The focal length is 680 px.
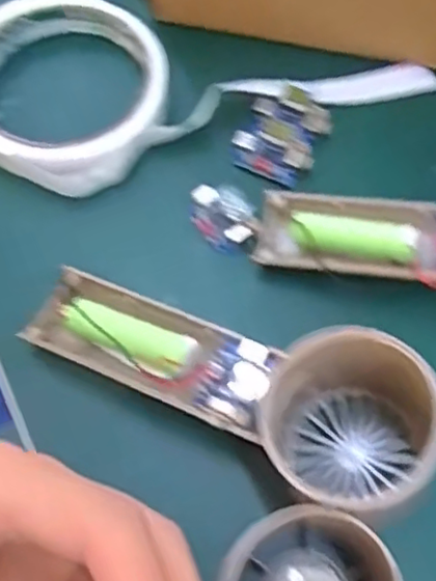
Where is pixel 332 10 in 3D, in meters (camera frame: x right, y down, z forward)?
(0.055, -0.132, 0.318)

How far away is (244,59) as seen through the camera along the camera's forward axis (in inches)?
13.21

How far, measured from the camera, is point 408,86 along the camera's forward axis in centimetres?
32.9

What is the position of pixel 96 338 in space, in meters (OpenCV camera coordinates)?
(-0.046, 0.019, 0.267)

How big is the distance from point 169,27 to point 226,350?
0.601 feet

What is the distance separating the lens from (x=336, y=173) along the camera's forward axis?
1.021 feet

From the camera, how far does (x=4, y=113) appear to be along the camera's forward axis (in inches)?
12.98

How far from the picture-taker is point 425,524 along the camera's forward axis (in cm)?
24.3

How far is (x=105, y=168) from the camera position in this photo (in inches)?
11.81

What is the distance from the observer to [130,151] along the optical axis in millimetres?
307

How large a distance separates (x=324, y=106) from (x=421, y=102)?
50mm

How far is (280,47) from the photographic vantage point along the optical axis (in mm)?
336

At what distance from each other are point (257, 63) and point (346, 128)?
54 mm

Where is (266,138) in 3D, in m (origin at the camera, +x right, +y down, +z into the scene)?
(0.023, -0.069, 0.309)

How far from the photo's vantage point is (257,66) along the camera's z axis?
1.080 feet
